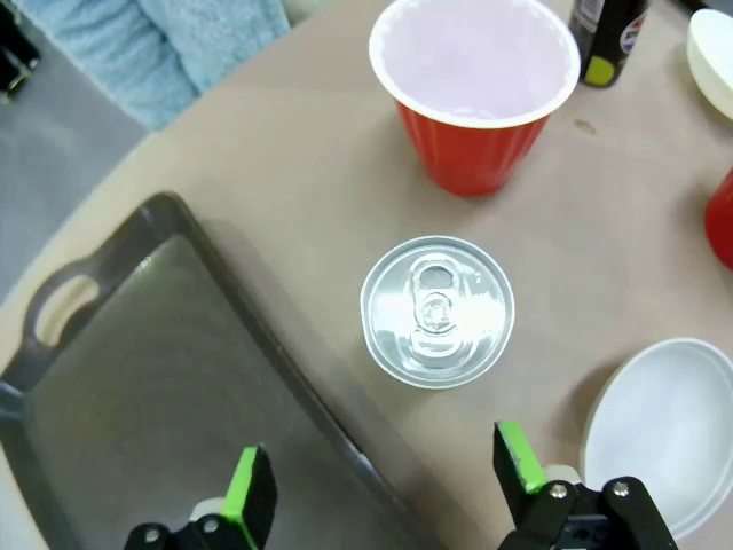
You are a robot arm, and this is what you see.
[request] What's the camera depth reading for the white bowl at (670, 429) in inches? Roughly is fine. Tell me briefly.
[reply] 8 in.
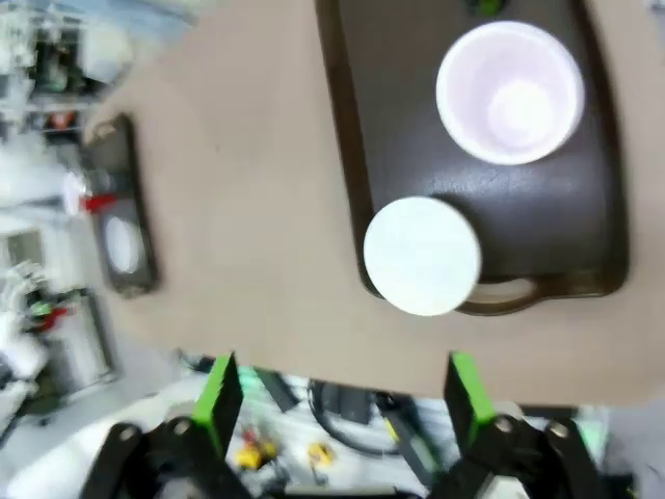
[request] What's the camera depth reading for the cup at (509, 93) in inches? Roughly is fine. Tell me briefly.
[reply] 12 in.
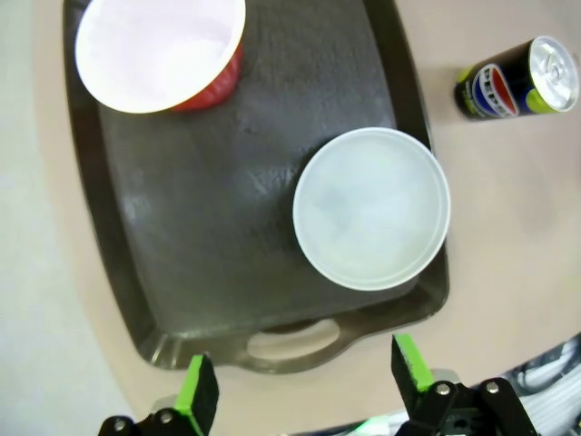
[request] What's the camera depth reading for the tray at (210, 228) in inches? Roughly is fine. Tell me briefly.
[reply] 10 in.
